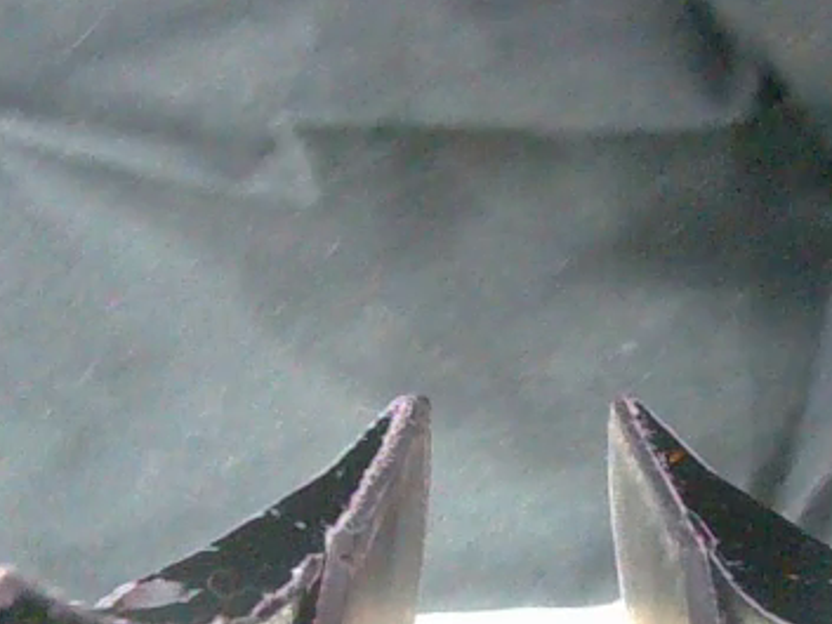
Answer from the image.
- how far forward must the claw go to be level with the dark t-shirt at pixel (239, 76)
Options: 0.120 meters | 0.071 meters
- 0.071 meters
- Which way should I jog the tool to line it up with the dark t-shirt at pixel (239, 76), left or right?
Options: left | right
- left
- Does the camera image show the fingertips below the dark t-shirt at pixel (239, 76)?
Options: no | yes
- yes
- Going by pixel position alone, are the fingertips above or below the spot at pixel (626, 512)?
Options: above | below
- above
